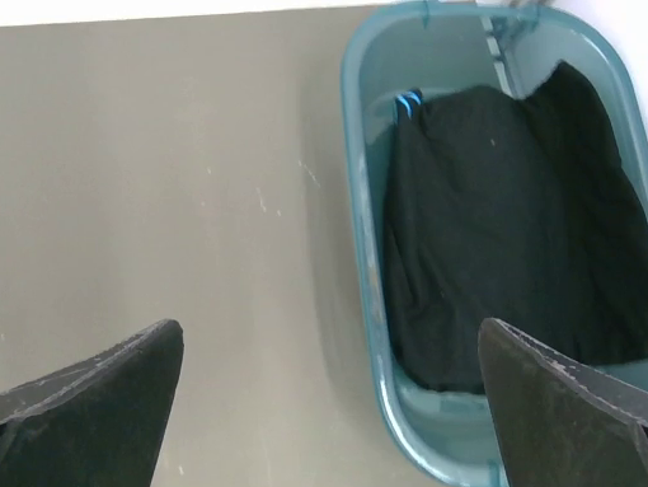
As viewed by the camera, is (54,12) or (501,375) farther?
(54,12)

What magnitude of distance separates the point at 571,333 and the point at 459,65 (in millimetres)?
268

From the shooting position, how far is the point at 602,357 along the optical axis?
1.318 ft

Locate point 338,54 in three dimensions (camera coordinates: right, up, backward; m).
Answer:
(0.014, 0.176, -0.468)

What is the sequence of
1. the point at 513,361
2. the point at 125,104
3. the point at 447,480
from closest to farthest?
the point at 513,361
the point at 447,480
the point at 125,104

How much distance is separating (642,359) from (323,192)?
0.293m

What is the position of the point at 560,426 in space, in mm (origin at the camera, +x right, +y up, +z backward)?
(46, -35, -93)

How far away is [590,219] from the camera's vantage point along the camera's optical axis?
0.421m

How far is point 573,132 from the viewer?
43.4 centimetres

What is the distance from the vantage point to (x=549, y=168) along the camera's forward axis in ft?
1.445

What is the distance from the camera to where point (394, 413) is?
0.328 meters

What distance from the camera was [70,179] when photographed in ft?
1.312

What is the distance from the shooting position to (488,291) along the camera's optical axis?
1.284 feet

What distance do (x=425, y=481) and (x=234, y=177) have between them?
11.54 inches

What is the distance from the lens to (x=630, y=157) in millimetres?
404

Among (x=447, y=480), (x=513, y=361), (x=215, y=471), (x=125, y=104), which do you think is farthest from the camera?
(x=125, y=104)

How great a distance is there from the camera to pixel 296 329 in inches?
15.78

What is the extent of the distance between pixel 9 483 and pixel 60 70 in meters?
0.428

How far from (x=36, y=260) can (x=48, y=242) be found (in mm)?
16

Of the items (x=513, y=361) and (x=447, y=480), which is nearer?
(x=513, y=361)

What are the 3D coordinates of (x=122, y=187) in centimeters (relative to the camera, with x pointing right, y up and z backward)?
(-16.1, 4.5, -40.5)

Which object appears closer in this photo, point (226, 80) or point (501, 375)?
point (501, 375)

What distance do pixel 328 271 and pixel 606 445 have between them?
34.3cm
